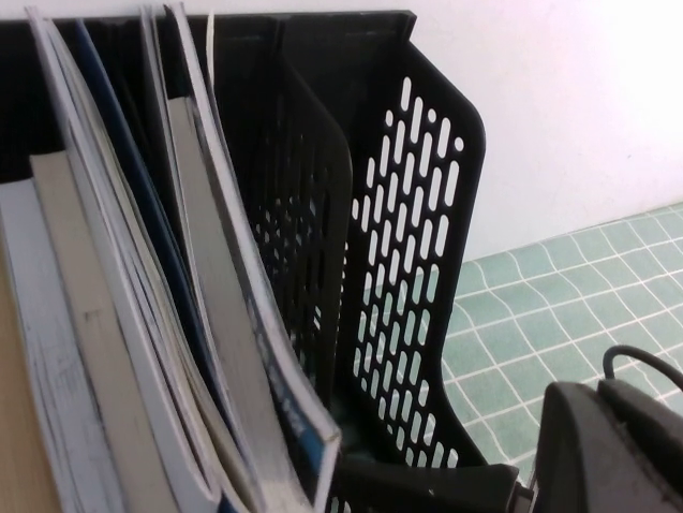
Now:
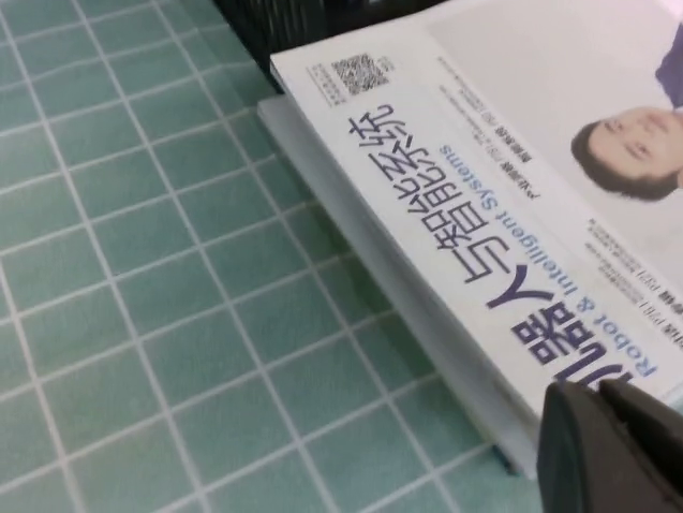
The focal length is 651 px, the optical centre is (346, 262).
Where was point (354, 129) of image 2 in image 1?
out of view
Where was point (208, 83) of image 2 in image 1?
out of view
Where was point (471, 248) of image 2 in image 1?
out of view
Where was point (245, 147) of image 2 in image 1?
out of view
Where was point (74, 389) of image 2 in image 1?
out of view
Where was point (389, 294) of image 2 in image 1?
out of view
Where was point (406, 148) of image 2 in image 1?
out of view
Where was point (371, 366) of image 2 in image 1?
out of view
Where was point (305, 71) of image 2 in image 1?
out of view
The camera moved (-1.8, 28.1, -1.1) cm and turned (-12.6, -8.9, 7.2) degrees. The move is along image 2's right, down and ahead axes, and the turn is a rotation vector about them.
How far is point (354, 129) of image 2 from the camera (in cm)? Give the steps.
Match in image 1: out of view, so can't triangulate
Depth by eye ≈ 30.4 cm
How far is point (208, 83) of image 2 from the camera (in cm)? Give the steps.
Match in image 1: out of view, so can't triangulate
Depth by eye ≈ 43.4 cm
